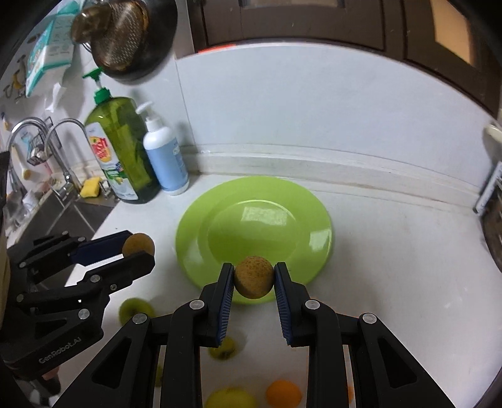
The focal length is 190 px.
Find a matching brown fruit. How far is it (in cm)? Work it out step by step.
Location: (253, 277)
Edges: (254, 255), (254, 299)
Apparent size = 299 - 255 = 44 px
Actual size ≈ 2.7 cm
Depth = focal length * actual size / apparent size = 190 * 2.7 / 44 = 11.7 cm
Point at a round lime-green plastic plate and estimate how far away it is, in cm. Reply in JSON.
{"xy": [282, 201], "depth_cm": 30.9}
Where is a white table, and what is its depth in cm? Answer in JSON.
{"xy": [392, 257], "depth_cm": 22.4}
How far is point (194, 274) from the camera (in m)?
0.225
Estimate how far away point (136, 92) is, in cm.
28.9
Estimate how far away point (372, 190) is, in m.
0.324
